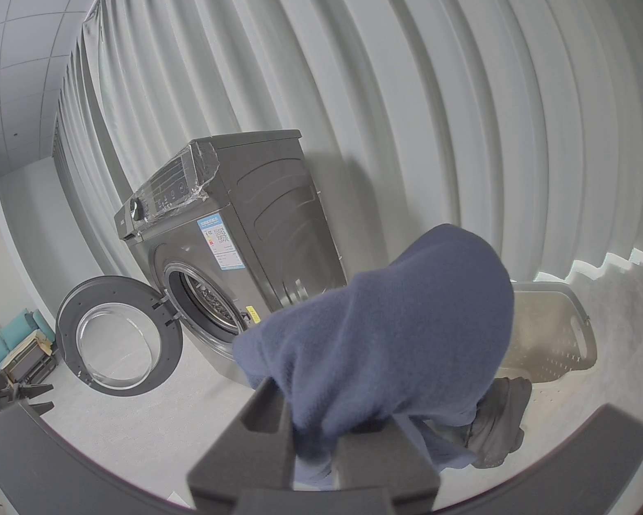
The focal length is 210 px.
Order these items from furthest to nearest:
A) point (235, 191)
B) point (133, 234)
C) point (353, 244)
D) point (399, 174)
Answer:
1. point (353, 244)
2. point (399, 174)
3. point (133, 234)
4. point (235, 191)

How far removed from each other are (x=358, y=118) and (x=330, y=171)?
230 millimetres

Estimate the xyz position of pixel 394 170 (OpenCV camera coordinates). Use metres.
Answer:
(0.274, -0.318, 0.732)

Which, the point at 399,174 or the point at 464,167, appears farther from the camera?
the point at 399,174

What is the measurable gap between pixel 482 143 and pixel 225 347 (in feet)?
3.507

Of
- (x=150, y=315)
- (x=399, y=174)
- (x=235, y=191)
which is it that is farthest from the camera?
(x=399, y=174)

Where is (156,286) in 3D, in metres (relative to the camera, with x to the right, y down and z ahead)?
(-0.567, 0.110, 0.614)

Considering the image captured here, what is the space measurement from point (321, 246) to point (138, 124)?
135.7cm

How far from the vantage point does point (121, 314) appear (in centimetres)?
50.9

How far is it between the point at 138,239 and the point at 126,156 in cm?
117.3

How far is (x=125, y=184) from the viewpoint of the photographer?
1117 millimetres

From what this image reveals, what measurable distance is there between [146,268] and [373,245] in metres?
0.861

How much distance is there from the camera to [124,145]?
973 mm

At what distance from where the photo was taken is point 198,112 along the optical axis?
805 millimetres

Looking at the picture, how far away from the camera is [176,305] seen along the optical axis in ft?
2.047

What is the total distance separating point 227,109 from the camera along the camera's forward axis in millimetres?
774

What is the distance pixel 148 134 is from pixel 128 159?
34.2 cm

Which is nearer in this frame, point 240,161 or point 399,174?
point 240,161

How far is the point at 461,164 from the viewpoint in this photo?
2.067 feet

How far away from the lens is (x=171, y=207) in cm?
33.9

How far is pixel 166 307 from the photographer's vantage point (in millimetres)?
624

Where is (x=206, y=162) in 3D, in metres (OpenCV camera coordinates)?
(-0.184, -0.151, 0.292)

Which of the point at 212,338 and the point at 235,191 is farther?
the point at 212,338
